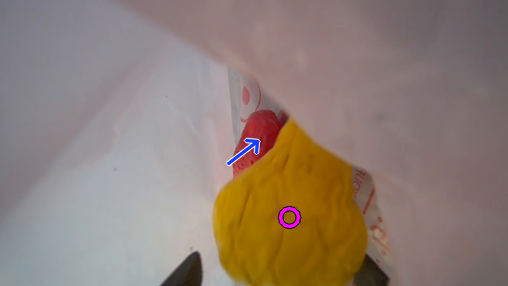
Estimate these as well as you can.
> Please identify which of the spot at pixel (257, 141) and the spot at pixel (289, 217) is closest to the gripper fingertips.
The spot at pixel (289, 217)
